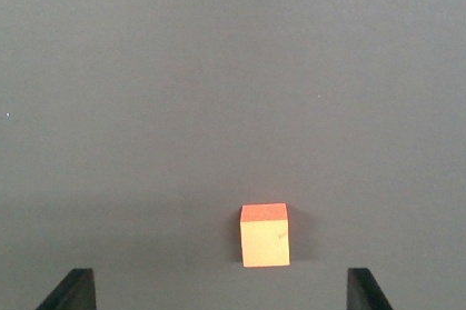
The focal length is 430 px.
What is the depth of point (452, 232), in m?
0.601
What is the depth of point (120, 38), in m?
0.576
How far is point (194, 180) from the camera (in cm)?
60.7
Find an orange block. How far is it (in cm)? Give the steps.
Pixel: (264, 221)
Edges: (263, 205), (266, 266)
Size in the image = √((266 − 263)² + (266 − 205)²) = 61 px
Real size ≈ 8.0 cm
Depth = focal length × real size / size in the image = 430 × 8.0 / 61 = 56.4 cm
